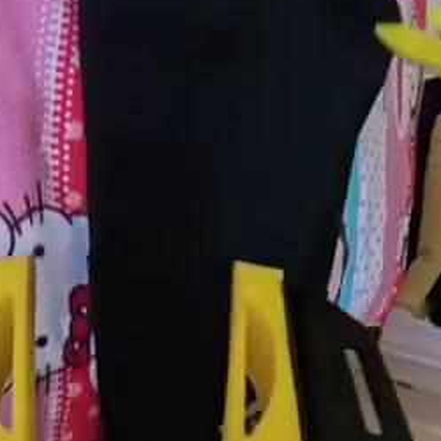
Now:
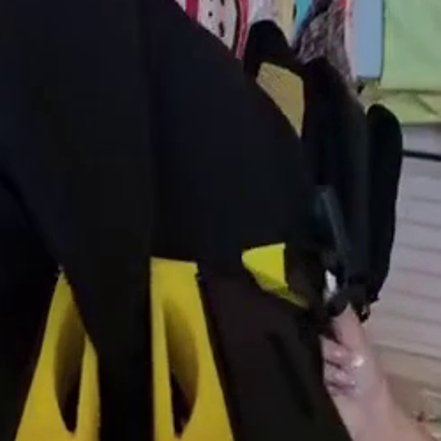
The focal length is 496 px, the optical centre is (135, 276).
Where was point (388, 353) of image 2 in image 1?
out of view
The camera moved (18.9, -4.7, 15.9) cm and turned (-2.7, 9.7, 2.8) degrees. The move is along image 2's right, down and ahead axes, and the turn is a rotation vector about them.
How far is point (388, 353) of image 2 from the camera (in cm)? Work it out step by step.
Same point in image 1: out of view, so can't triangulate
Estimated depth ≈ 234.1 cm
